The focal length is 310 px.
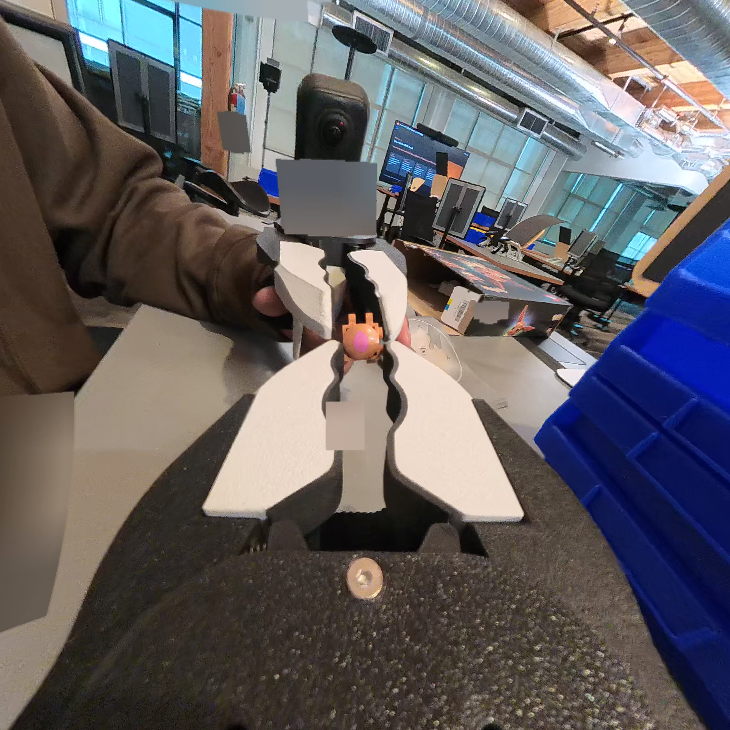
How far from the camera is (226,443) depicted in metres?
0.078

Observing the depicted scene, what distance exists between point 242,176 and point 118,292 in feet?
18.086

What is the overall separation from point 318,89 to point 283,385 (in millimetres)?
183

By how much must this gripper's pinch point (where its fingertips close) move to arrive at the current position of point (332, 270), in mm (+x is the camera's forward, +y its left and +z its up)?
(70, 22, 58)

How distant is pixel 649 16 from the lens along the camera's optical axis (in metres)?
2.361

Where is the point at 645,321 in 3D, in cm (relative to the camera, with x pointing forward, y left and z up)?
(20.5, -18.8, 2.9)

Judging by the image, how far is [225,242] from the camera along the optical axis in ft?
0.953

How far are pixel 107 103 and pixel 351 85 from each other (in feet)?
6.745

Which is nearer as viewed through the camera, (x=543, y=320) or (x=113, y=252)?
(x=113, y=252)

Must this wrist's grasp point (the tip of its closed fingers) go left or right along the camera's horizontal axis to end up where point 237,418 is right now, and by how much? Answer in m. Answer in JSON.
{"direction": "left", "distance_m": 0.035}

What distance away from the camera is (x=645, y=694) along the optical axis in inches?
1.67

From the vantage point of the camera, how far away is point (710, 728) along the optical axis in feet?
0.490

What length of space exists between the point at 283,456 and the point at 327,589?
0.106 ft

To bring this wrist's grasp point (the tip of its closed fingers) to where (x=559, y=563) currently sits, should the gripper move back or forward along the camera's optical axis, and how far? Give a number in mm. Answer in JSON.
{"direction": "back", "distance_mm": 88}

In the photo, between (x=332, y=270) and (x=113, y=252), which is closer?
(x=332, y=270)

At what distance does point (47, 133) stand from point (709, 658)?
1.689 feet

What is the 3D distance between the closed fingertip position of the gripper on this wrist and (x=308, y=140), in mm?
151

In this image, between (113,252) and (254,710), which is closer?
(254,710)

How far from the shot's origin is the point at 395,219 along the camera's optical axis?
439.0cm

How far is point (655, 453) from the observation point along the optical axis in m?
0.178

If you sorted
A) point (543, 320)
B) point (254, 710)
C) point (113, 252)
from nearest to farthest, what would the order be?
point (254, 710), point (113, 252), point (543, 320)

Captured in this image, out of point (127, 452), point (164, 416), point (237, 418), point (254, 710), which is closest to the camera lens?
point (254, 710)

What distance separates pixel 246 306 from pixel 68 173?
17.1 cm

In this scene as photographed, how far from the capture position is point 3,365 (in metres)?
0.187

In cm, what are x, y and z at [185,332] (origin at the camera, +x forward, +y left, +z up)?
(29.3, 17.2, 3.2)

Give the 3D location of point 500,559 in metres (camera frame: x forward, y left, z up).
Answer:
(0.056, -0.025, -0.036)

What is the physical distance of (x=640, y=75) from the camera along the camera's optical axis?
13.608 feet
